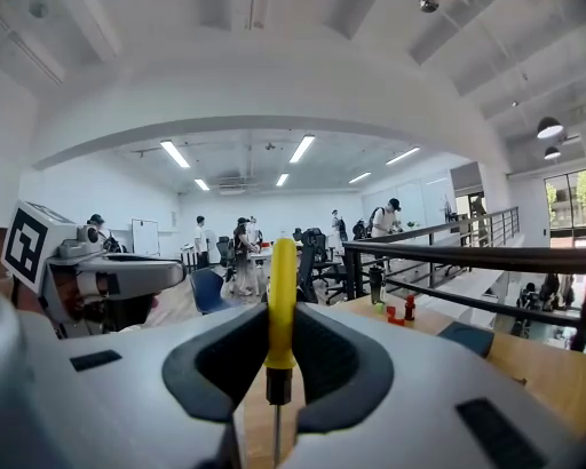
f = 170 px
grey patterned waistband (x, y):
Not in view
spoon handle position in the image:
Not found
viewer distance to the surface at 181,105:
1.06m
